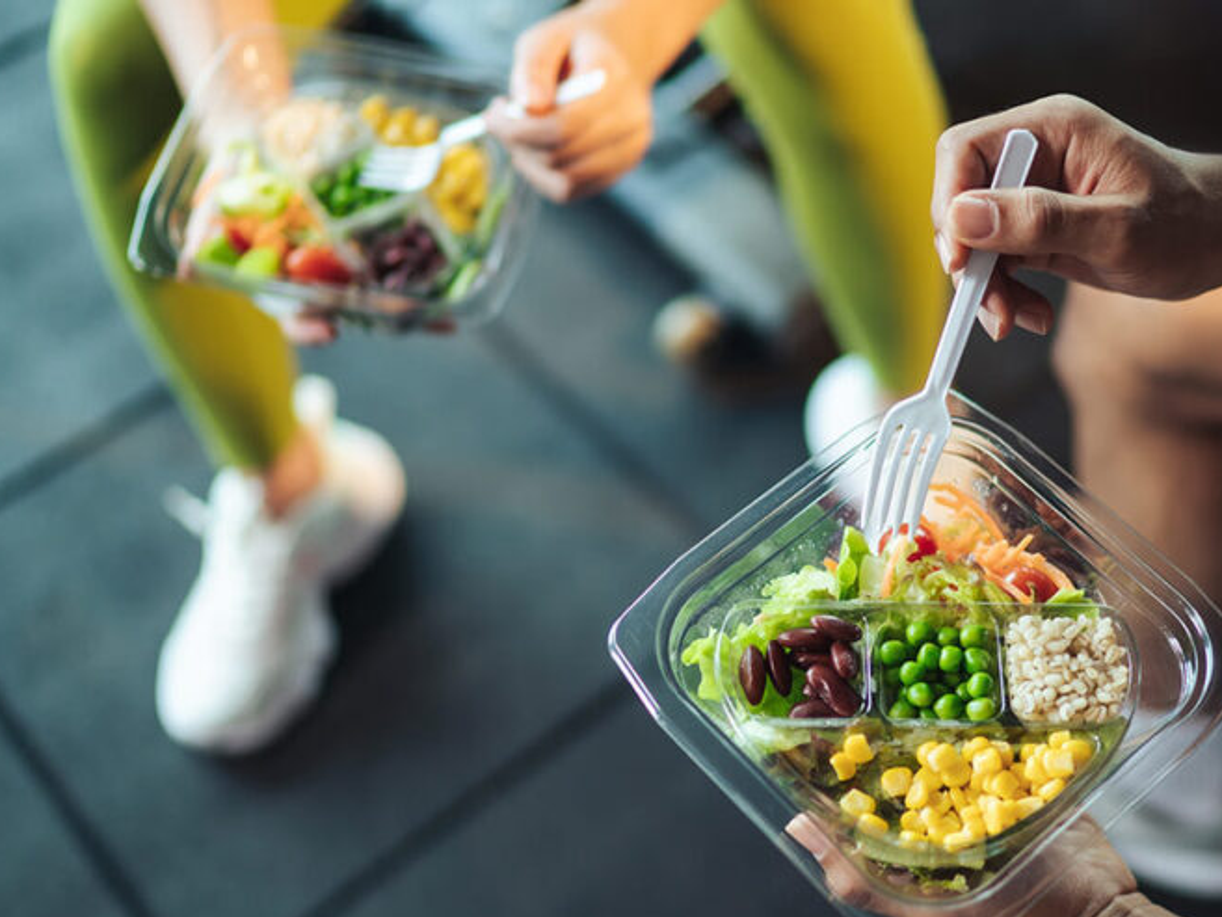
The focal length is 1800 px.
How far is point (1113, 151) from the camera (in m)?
0.570
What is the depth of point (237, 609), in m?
1.058
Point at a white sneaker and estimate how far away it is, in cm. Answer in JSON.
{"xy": [272, 586], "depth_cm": 105.9}
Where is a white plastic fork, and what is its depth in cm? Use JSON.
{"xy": [929, 408], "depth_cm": 58.7}
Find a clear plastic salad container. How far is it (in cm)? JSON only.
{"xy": [934, 681], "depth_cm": 56.6}
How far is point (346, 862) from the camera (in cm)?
104.2
